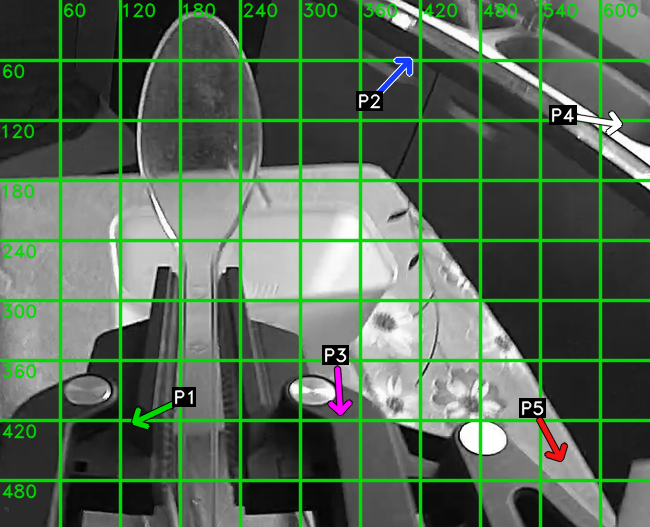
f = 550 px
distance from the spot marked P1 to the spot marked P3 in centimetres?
About 3.1 cm apart.

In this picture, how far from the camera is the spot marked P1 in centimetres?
It's 7.9 cm away.

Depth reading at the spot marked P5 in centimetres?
Roughly 43.3 cm.

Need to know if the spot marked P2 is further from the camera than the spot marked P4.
Nope.

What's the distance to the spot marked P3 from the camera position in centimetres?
8.4 cm, roughly.

